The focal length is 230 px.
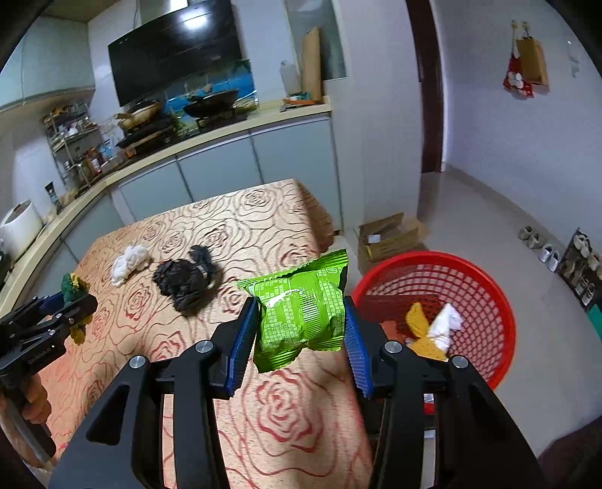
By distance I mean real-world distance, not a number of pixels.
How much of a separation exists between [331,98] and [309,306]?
3.437 ft

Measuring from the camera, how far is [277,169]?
3.491 feet

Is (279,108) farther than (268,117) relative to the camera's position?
Yes

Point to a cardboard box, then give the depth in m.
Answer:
[387, 236], 1.008 m

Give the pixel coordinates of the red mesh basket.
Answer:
(489, 285)

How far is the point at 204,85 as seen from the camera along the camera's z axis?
1140 mm

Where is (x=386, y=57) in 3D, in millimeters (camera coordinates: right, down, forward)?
(322, -702, 596)

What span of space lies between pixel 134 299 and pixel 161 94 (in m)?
1.483

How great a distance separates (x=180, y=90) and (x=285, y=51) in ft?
2.388

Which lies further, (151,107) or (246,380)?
(151,107)

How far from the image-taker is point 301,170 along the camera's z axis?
1.097 m

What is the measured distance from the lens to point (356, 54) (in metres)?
0.585

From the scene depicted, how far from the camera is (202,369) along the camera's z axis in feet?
0.207

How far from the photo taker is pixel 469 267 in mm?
242

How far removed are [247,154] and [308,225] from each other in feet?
2.544

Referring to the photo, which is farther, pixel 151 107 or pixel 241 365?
pixel 151 107

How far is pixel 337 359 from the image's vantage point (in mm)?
192

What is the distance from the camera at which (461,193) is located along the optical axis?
157.1 centimetres

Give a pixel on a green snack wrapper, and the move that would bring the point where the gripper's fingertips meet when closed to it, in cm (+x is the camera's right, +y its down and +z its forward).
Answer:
(301, 305), offset (0.0, -1.0, -2.7)

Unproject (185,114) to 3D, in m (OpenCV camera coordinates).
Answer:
(-0.756, -0.877, 1.221)
